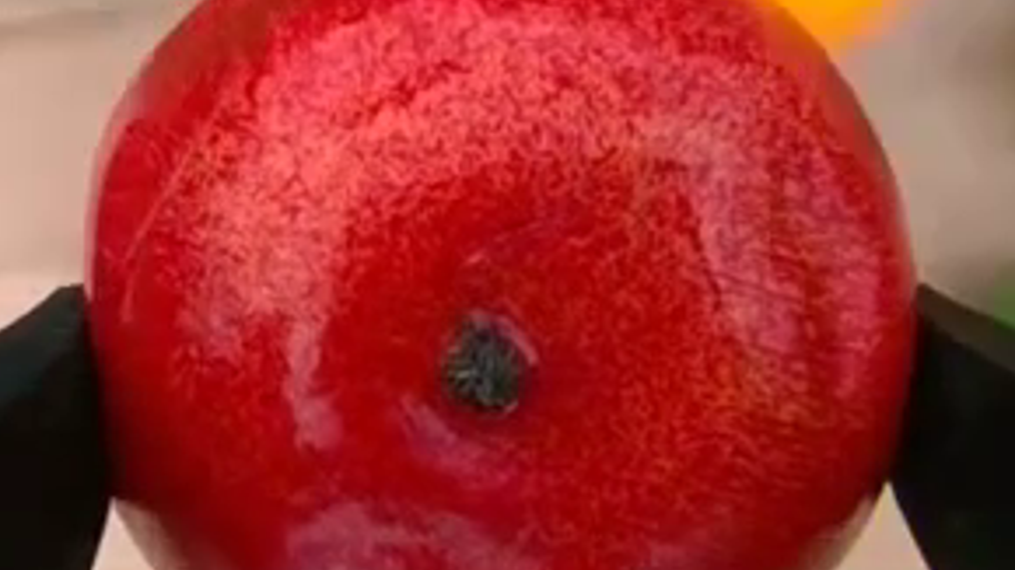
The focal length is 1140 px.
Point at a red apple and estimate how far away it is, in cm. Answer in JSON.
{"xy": [505, 271], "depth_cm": 8.2}
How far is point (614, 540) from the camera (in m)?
0.083
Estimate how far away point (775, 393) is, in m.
0.083
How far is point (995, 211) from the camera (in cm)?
23.3
